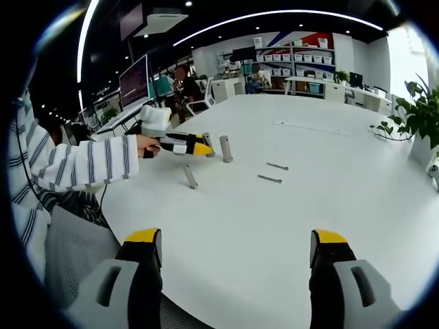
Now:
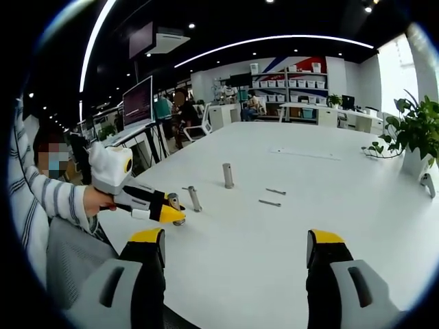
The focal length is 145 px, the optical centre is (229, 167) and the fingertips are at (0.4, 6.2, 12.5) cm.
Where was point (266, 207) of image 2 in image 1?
[265, 183]
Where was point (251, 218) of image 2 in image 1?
[249, 195]
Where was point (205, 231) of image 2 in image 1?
[201, 209]
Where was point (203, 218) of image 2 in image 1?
[199, 195]
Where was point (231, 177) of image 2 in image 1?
[229, 150]
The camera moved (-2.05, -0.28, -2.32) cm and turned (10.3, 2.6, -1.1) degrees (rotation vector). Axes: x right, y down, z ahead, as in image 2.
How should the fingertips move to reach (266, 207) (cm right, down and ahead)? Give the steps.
Match in image 1: (265, 183)
Lens distortion: small
With the camera's turn undone = (265, 183) rotated by (-10.3, -2.6, 1.1) degrees = (259, 211)
Disparity in x = 259 - 266 = -7 px, too small to triangulate
Depth by eye ≈ 29.5 cm
Right of the camera ≈ 7.7 cm
Down from the camera ≈ 8.7 cm
Offset = (right, down, depth) - fingertips = (7.7, 8.7, 29.5) - (0.4, 6.2, 12.5) = (7.3, 2.5, 17.0) cm
Between the fingers? no
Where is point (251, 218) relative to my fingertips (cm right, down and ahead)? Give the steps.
Match in image 1: (249, 195)
Lens distortion: small
With the camera's turn undone = (249, 195) rotated by (-10.3, -2.6, 1.1) degrees = (242, 223)
Disparity in x = 242 - 251 = -9 px, too small to triangulate
Depth by eye ≈ 27.5 cm
Right of the camera ≈ 4.3 cm
Down from the camera ≈ 10.2 cm
Offset = (right, down, depth) - fingertips = (4.3, 10.2, 27.5) - (0.4, 6.2, 12.5) = (3.9, 4.0, 15.0) cm
Between the fingers? no
